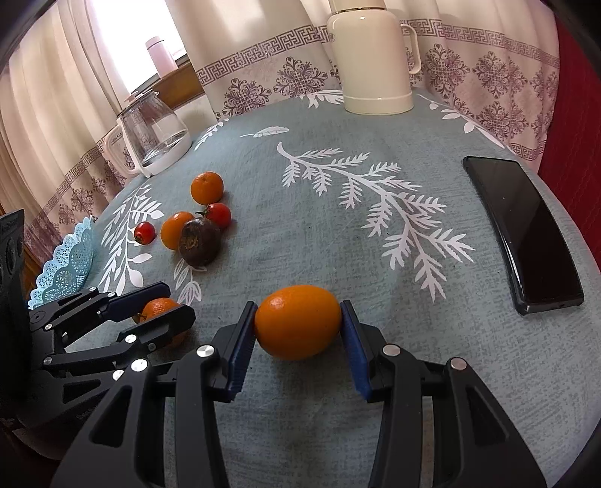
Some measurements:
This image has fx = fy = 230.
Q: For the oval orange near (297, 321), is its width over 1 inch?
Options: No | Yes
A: Yes
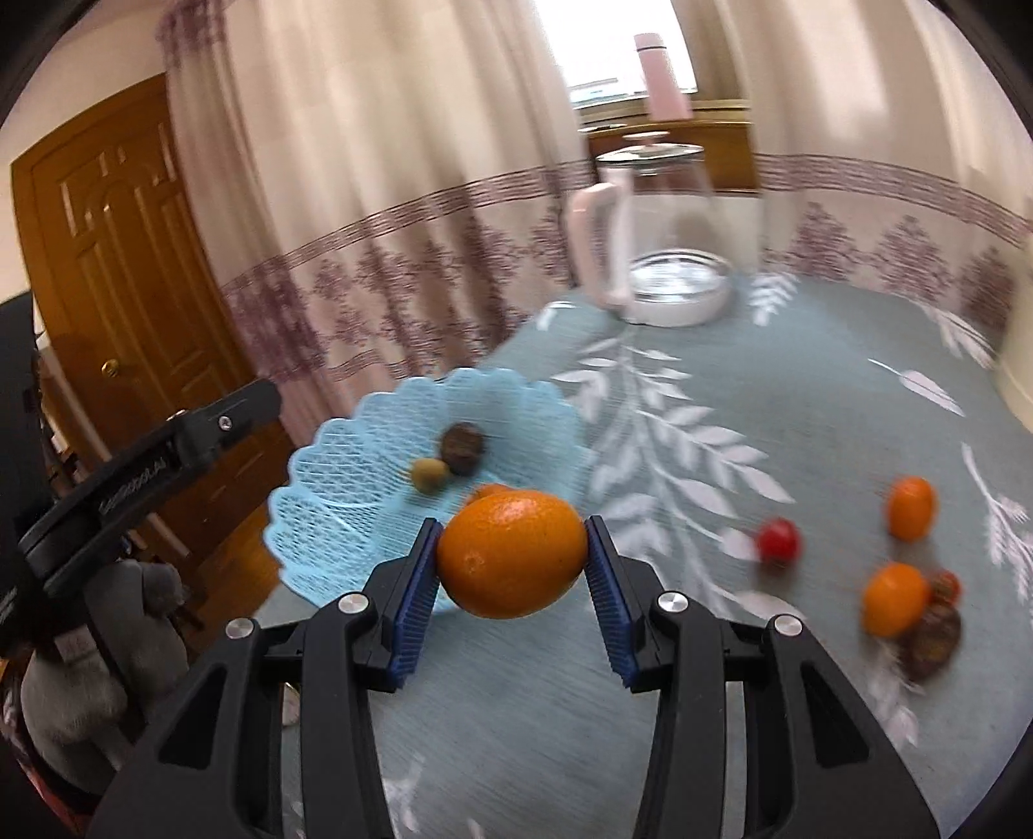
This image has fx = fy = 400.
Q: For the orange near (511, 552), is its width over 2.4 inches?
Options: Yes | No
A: No
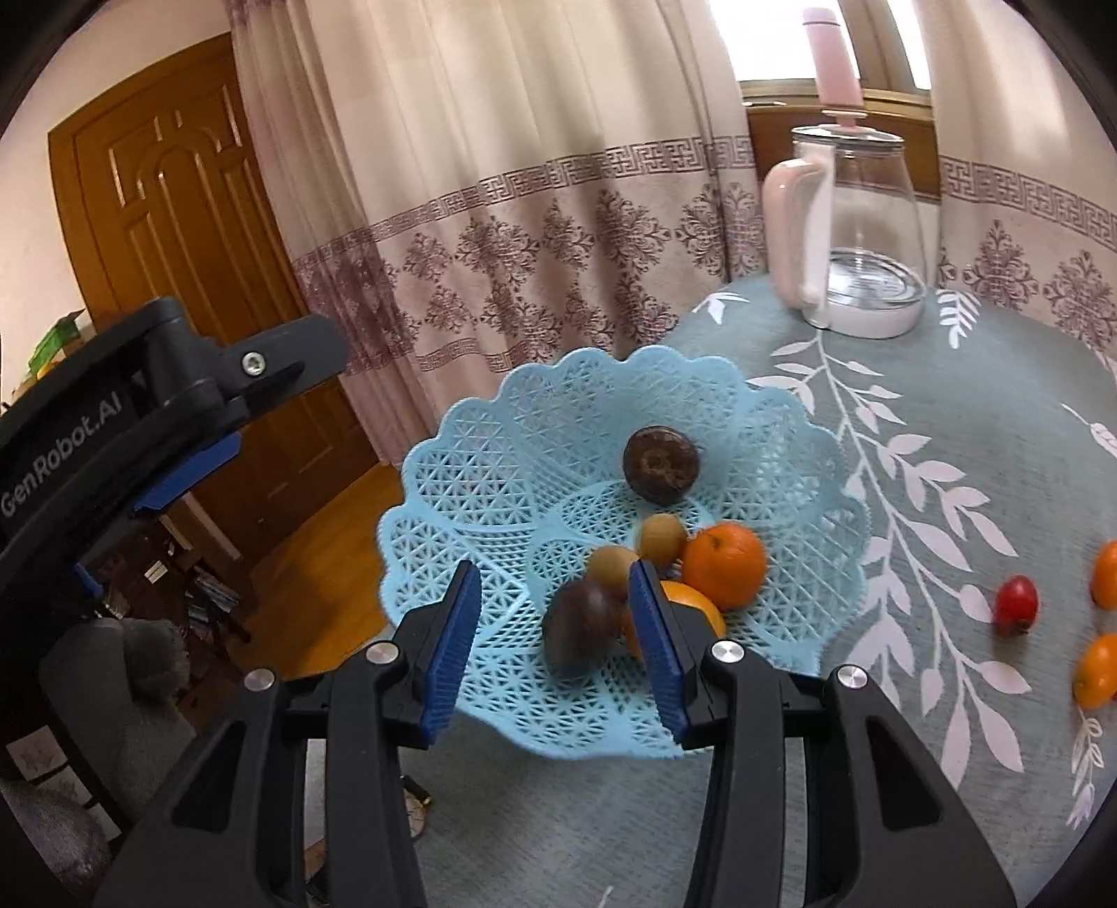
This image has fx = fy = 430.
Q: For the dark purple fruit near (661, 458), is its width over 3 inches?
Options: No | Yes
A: No
